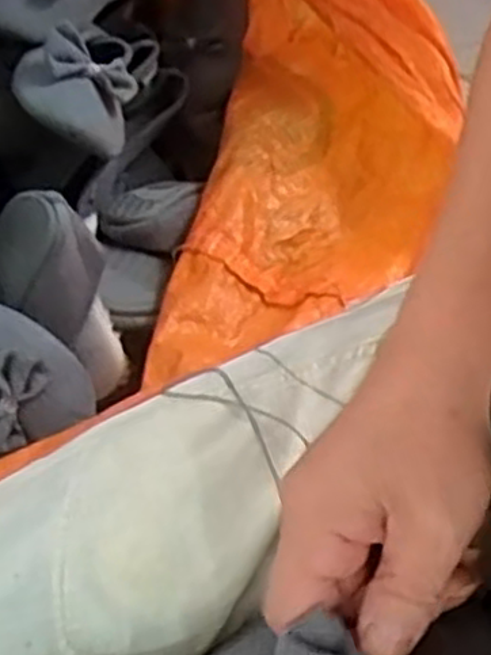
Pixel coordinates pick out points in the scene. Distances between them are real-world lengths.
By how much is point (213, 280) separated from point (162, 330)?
69 mm

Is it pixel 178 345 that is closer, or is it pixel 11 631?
pixel 11 631

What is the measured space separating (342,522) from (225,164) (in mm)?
536

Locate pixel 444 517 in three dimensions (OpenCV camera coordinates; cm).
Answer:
(6.6, 6.3, 28.9)

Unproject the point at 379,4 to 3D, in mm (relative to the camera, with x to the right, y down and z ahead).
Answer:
(121, -291, 826)

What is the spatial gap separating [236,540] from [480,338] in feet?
0.41

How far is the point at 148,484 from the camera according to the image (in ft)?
1.16

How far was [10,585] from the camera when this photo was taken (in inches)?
13.32

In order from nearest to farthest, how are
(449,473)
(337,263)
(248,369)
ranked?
1. (449,473)
2. (248,369)
3. (337,263)

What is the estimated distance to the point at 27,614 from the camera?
0.33m

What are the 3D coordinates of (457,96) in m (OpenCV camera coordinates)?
(0.179, -0.193, 0.763)

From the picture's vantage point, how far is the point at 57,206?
665 millimetres

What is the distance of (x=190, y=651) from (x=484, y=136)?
0.23 metres

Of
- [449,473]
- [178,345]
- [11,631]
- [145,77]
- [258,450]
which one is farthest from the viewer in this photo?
[145,77]

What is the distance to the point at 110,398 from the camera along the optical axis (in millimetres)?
704

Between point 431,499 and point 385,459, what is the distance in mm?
20

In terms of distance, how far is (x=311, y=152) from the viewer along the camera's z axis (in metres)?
0.83

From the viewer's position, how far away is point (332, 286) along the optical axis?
0.70 metres

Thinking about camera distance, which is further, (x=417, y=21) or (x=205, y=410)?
(x=417, y=21)

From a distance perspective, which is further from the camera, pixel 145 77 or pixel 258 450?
pixel 145 77

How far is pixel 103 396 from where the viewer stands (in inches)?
27.70

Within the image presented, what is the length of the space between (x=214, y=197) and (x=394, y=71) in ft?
0.62

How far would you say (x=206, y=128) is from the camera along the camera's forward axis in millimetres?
952
